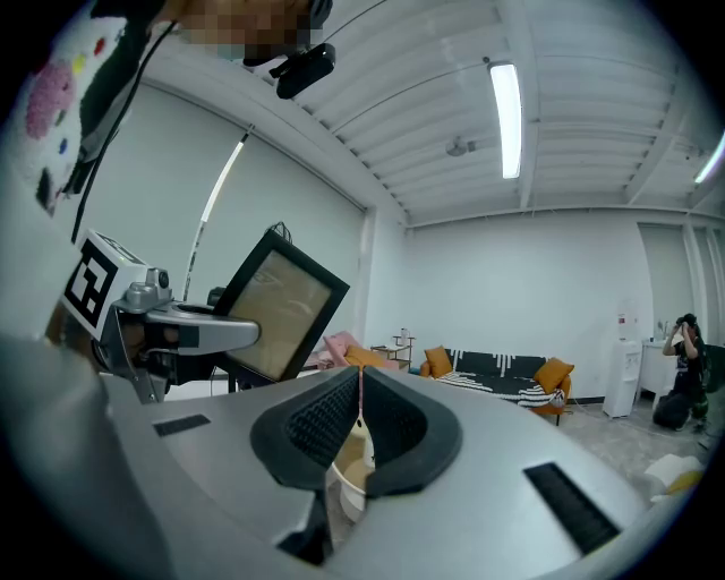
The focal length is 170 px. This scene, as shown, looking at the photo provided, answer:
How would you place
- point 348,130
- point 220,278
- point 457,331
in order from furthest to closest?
point 457,331 > point 348,130 > point 220,278

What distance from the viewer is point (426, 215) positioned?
109.31 inches

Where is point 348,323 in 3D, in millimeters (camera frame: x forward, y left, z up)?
(2069, 192, -464)

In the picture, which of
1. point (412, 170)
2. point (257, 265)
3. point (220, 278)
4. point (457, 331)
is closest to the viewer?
point (257, 265)

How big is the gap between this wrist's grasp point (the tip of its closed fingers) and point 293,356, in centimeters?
8.8

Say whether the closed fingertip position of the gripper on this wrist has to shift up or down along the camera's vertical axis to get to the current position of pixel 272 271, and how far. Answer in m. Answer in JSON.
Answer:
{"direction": "up", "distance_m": 0.067}

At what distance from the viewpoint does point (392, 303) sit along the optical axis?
253.1 centimetres

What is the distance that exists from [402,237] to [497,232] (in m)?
1.559

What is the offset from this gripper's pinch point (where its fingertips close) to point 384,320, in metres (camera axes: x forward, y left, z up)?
(2.230, -0.294, -0.423)

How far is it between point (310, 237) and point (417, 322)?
202.6 cm

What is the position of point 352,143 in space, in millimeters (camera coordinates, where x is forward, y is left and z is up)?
(1598, 125, 1613)

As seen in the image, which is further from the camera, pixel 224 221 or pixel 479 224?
pixel 479 224

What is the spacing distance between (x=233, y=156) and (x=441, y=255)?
9.593 feet

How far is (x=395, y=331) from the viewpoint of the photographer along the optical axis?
2.605 m

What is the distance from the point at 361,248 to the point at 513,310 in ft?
7.347

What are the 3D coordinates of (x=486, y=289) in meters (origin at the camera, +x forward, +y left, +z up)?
(2.121, -1.739, -0.051)

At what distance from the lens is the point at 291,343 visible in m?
0.161

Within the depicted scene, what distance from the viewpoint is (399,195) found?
245.2 cm

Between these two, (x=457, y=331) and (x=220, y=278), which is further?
(x=457, y=331)

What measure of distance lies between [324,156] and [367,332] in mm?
2030

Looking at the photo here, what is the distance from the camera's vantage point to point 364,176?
195.7 centimetres

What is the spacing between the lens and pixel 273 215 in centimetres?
136.1

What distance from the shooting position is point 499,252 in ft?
6.833

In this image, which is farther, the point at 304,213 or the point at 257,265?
the point at 304,213

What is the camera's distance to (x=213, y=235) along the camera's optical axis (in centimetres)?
99.1

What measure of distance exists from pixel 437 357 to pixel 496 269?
4.919ft

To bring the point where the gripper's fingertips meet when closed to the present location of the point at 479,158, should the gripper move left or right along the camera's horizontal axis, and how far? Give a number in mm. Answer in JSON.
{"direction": "right", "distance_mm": 1341}
